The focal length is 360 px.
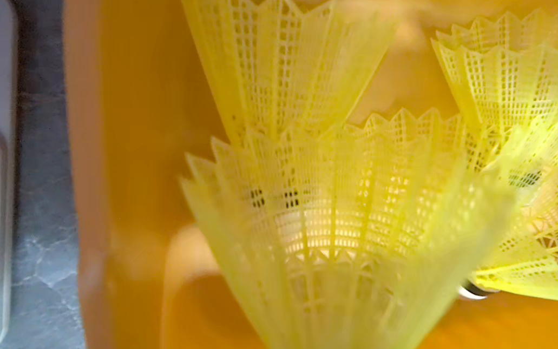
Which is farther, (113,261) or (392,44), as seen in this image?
(392,44)

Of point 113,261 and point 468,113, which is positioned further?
point 468,113

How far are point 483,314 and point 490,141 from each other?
0.290 feet

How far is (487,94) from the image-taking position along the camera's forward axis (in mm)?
129

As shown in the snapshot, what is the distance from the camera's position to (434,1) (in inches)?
5.67

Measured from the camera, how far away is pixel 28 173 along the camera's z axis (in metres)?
0.135

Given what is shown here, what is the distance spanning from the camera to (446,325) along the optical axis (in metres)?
0.165

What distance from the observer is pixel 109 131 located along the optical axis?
0.253ft

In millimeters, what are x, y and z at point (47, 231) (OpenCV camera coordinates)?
(-77, 19, 138)

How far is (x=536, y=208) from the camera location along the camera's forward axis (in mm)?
144

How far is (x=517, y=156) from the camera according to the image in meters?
0.135

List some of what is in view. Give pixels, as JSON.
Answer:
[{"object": "blurred shuttlecock", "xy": [341, 259]}]

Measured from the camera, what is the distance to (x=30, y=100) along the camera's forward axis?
132 millimetres

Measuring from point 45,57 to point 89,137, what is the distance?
0.074m

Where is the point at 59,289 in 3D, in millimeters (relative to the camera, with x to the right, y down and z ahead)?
(-76, 38, 141)

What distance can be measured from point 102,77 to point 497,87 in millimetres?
125

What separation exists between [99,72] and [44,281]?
9.7 centimetres
